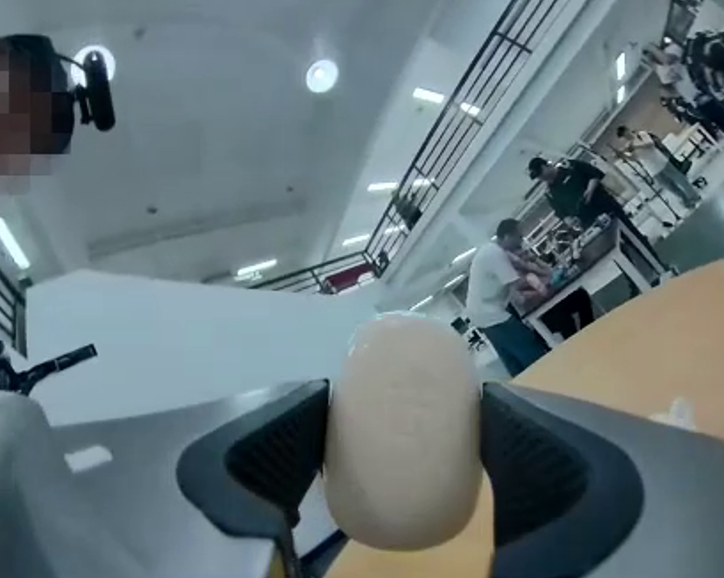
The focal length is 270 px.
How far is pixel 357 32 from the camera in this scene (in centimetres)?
294.9

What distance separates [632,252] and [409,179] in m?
3.460

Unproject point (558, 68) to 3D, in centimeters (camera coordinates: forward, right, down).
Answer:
(175.1, 197.0, -228.6)

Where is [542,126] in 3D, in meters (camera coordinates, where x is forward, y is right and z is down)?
(2.567, 2.271, -2.074)

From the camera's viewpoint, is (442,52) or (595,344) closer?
(595,344)

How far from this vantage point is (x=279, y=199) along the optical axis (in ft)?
17.279

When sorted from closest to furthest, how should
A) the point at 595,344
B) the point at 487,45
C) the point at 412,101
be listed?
the point at 595,344 → the point at 487,45 → the point at 412,101

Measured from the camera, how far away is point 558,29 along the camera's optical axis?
1.492 meters

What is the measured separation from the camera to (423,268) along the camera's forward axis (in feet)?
16.022

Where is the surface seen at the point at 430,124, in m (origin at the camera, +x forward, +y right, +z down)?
(4.908, 1.366, -3.479)

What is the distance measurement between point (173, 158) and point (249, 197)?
1.574 metres

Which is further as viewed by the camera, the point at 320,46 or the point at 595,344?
the point at 320,46

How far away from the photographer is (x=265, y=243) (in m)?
6.154

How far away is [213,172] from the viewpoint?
418.3 cm

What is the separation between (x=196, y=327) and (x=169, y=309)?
29.5 centimetres

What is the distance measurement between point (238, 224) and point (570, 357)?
5918mm

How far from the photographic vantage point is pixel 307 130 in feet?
13.748

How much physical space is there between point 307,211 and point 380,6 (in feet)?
13.667

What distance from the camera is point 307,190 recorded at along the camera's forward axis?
17.457 ft

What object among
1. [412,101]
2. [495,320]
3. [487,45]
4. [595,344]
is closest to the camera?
[595,344]

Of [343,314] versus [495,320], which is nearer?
[495,320]

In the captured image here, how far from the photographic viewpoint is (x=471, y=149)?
2848 mm

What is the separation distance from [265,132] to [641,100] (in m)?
6.629
